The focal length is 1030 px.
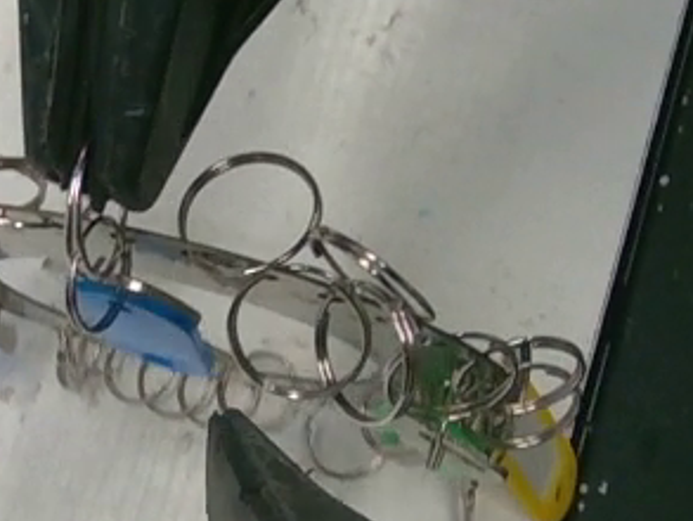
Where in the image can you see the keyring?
[225, 292]

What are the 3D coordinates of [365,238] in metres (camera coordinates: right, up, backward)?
(0.004, 0.006, -0.303)

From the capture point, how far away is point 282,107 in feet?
1.042

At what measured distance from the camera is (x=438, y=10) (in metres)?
0.326

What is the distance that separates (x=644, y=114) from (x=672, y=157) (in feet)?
0.048

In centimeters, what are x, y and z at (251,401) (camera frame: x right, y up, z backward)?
(-2.7, -3.9, -28.6)

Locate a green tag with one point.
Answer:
(407, 417)

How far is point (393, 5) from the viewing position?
327 mm

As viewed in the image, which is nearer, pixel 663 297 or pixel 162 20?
pixel 162 20

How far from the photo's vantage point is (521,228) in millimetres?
301

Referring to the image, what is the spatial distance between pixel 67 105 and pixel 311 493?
6.3 cm

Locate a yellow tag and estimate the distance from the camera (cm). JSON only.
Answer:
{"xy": [538, 486], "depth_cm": 27.3}

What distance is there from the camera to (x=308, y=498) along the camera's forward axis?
105 millimetres

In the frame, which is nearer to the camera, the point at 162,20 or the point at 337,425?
the point at 162,20

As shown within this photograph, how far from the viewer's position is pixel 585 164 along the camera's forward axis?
12.07 inches

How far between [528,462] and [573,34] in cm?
12.7

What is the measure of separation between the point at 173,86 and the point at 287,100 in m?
0.187

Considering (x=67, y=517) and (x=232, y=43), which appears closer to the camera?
(x=232, y=43)

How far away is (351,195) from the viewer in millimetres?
307

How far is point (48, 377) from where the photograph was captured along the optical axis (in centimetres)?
29.1
